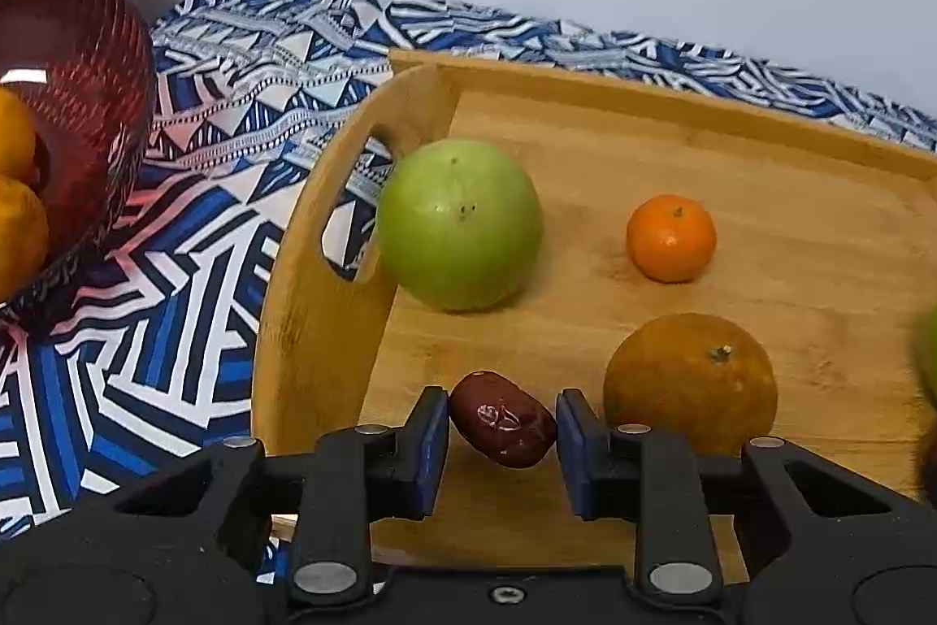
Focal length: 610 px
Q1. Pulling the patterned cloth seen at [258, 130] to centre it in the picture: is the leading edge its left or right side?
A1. right

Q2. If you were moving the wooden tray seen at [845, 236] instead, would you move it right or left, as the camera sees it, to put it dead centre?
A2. left

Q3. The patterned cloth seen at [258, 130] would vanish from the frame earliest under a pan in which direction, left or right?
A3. right

